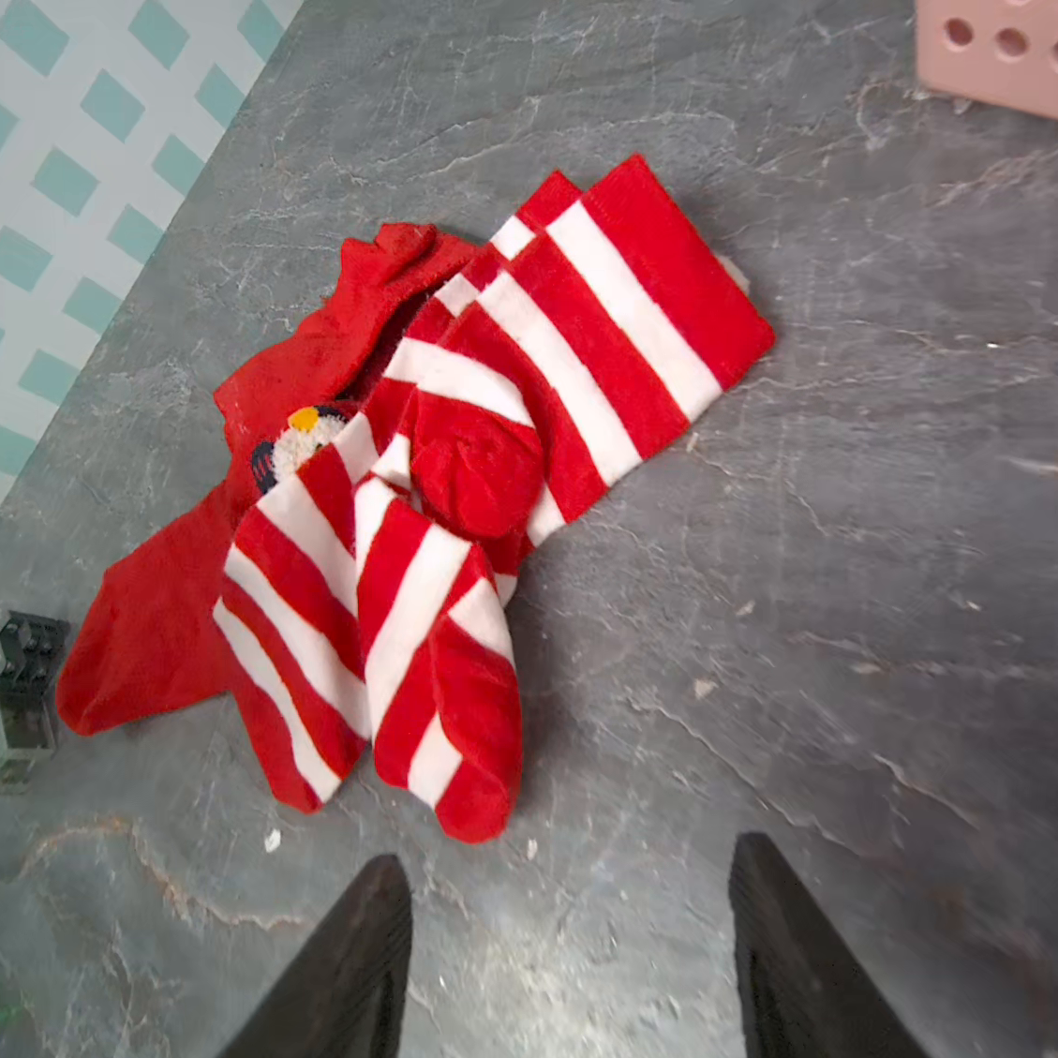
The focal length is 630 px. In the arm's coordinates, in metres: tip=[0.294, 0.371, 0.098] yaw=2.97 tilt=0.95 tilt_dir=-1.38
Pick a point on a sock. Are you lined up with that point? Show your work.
Sock: at (153, 662)
Going straight down, the gripper lands at: (703, 875)
Error right in the picture ≈ -0.245 m
Error up in the picture ≈ 0.073 m
Picture right, in the arm's axes = (cos(yaw), sin(yaw)) = (cos(2.97), sin(2.97)) = (-0.985, 0.171)
Picture up, in the arm's axes = (-sin(yaw), cos(yaw)) = (-0.171, -0.985)
Move = error right · picture right + error up · picture up = -0.245 · (-0.985, 0.171) + 0.073 · (-0.171, -0.985) = (0.229, -0.114) m
Target = tip + move = (0.294, 0.371) + (0.229, -0.114) = (0.523, 0.257) m
Length of the move = √(0.229² + (-0.114)²) = 0.256 m
Lined up (within 0.02 m)? 0.256 ≥ 0.02, so no
